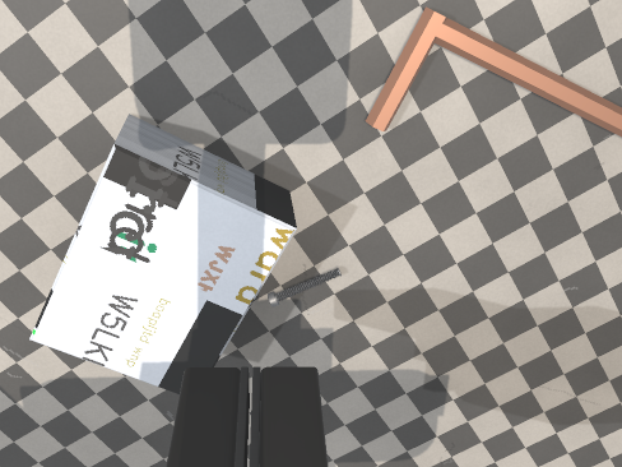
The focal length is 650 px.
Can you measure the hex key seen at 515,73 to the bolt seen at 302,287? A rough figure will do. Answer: About 87 millimeters
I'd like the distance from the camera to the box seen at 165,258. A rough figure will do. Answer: About 170 millimeters
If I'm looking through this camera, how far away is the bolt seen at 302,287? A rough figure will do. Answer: About 206 millimeters
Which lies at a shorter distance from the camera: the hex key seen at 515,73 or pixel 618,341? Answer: The hex key seen at 515,73
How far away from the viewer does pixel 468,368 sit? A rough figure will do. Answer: About 232 millimeters
